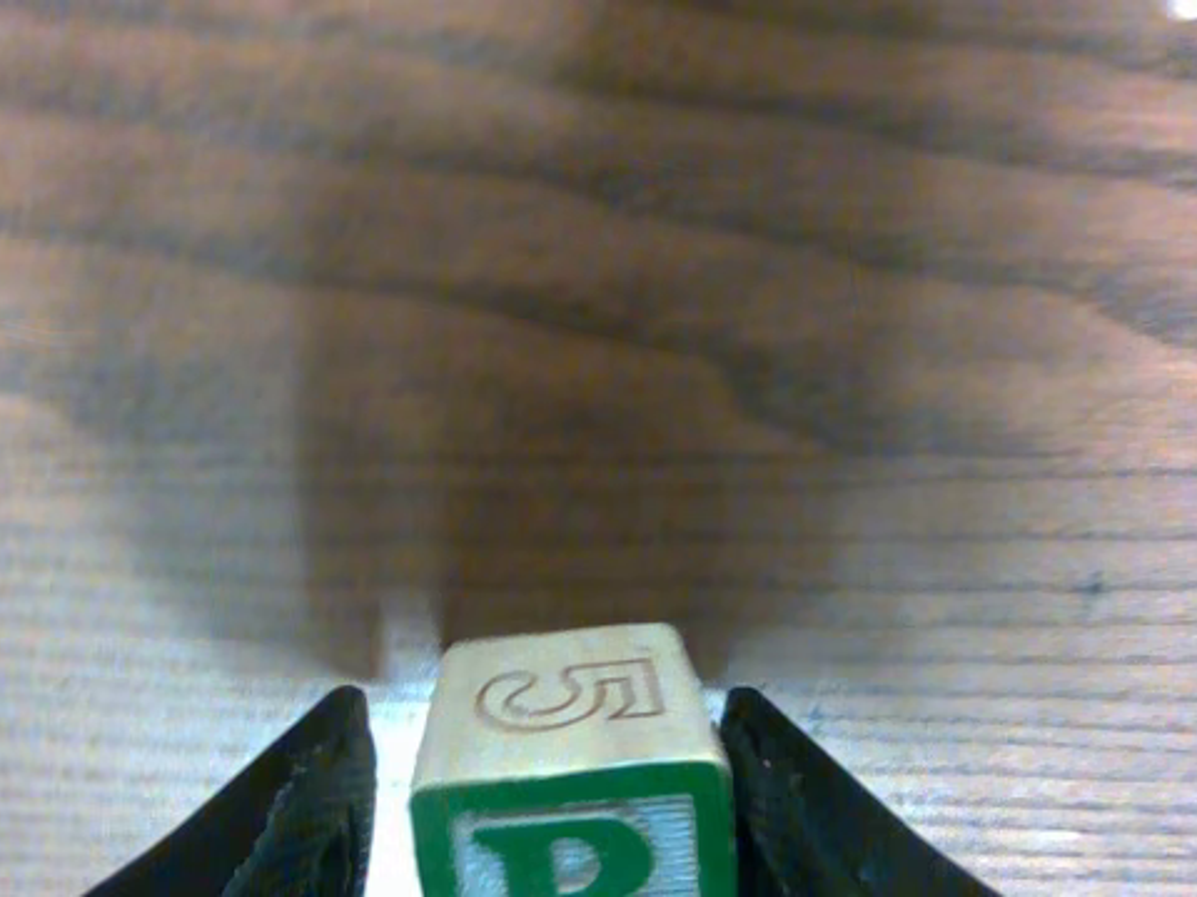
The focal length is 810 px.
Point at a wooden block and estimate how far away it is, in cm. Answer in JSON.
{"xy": [569, 781], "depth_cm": 7.1}
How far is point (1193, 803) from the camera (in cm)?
10.8
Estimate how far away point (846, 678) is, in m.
0.104
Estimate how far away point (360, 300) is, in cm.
9.5
